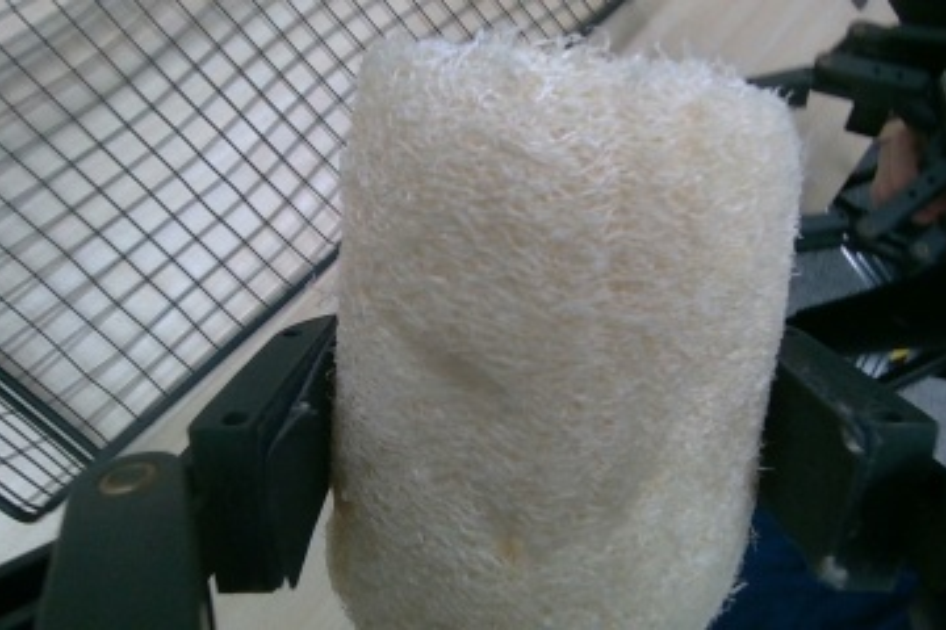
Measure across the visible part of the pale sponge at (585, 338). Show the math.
Real size ≈ 5.6 cm
Endpoints: (339, 329), (775, 345)
Apparent size = √((775 - 339)² + (345 - 329)²) = 436 px
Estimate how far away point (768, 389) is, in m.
0.076
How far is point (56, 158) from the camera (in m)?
0.218
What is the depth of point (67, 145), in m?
0.220
